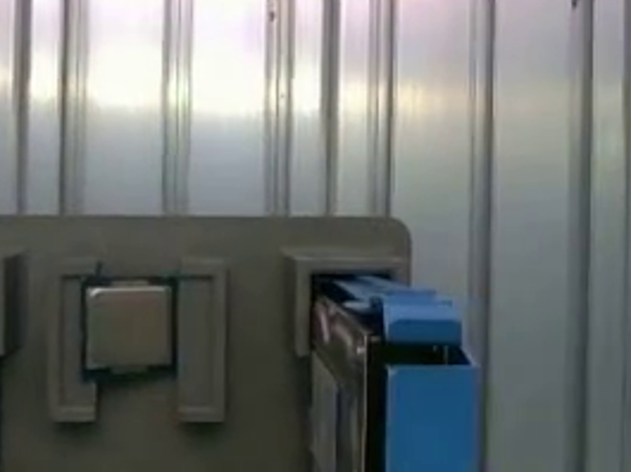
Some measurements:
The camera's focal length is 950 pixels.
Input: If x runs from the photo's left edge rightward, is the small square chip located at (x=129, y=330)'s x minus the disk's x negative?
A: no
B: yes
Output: B
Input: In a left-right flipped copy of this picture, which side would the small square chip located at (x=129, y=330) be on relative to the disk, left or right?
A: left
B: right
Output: B
